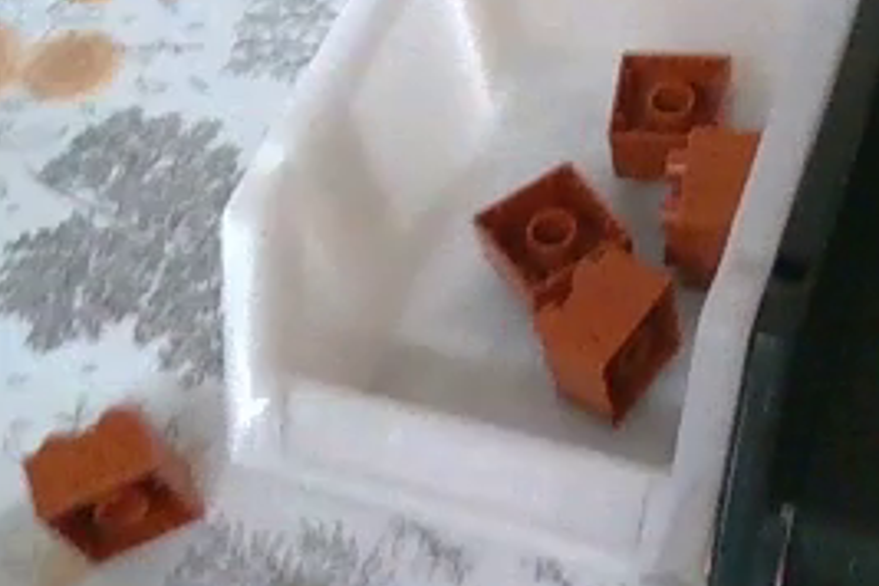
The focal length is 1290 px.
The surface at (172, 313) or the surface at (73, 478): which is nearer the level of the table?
the surface at (172, 313)

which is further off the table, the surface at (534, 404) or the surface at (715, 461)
the surface at (715, 461)

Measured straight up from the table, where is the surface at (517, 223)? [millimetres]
21 mm

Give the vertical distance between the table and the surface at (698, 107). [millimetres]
22 mm

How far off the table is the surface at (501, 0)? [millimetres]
34 mm

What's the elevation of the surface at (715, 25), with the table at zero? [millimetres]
29 mm

